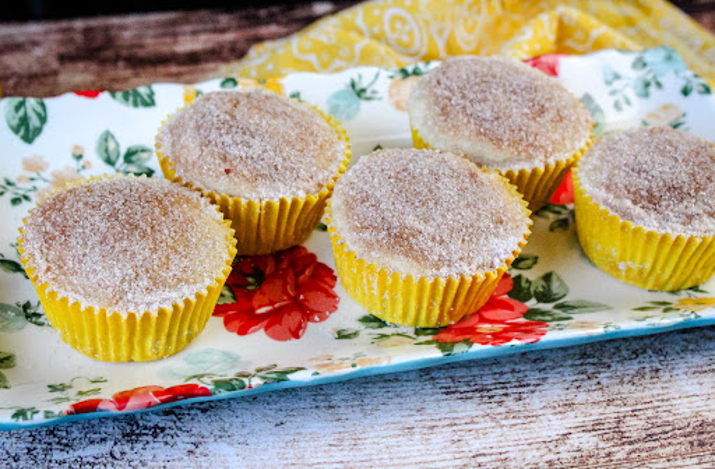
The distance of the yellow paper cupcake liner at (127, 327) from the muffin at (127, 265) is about 20 mm.
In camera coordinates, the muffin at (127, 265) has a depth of 374 mm.
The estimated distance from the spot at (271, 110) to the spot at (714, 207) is 171 mm.
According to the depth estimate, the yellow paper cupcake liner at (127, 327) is 372 mm from the camera.
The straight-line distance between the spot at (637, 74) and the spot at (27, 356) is 303 mm.
